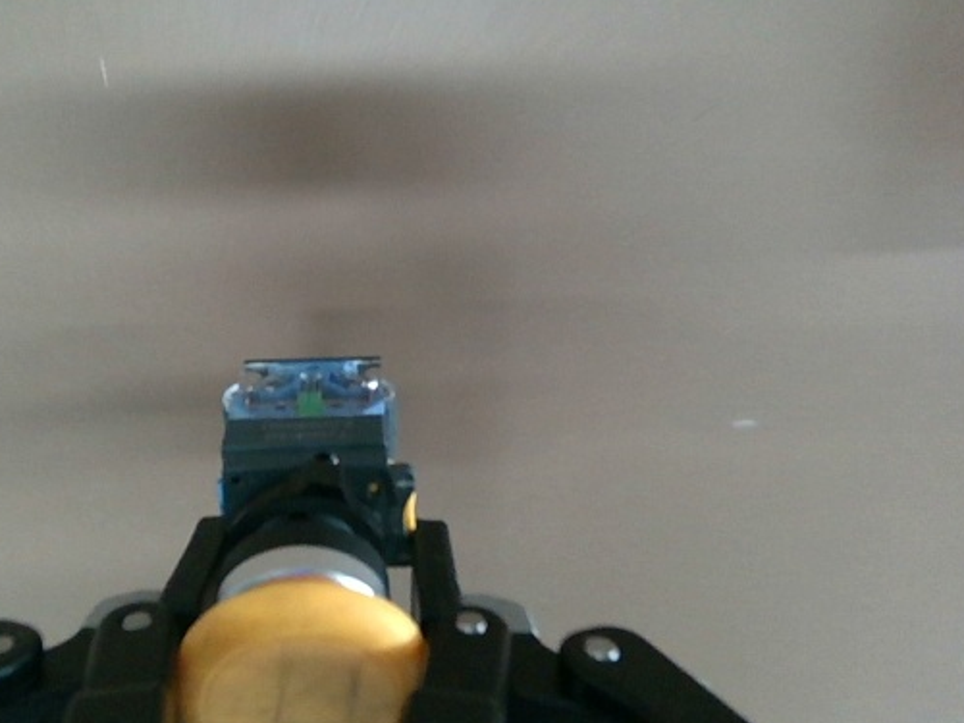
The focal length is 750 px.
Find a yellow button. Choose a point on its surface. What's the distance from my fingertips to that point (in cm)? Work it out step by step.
Where the fingertips would meet: at (327, 565), depth ≈ 16.4 cm
Yellow button: at (305, 666), depth ≈ 10.2 cm
Forward = object depth - fingertip depth = 10.2 - 16.4 = -6.2 cm
Right of the fingertips ≈ 0.1 cm
Down from the fingertips ≈ -0.8 cm
Distance = √(forward² + right² + down²) = √((-6.2)² + 0.1² + (-0.8)²) = 6.3 cm
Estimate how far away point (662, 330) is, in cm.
24.4
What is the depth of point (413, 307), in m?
0.24
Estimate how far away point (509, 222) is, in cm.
23.0
